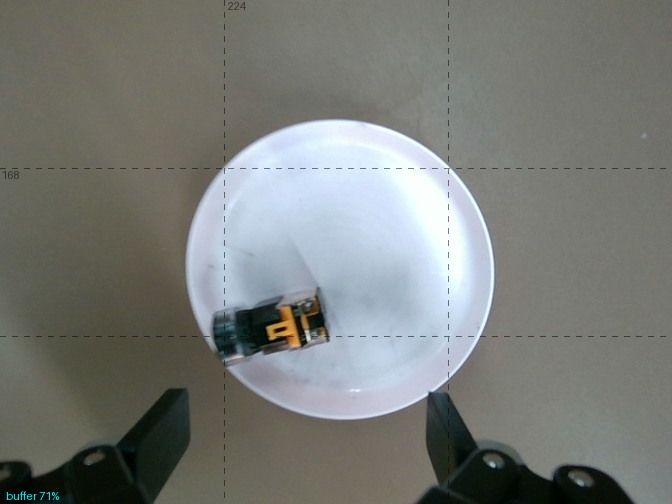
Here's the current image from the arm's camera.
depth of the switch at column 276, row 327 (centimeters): 23.4
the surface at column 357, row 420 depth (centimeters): 28.1
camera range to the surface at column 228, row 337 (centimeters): 23.8
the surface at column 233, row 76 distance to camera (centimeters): 24.4
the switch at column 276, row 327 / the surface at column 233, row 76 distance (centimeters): 15.3
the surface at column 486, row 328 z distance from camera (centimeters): 25.8
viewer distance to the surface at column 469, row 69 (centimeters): 23.0
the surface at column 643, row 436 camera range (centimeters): 26.2
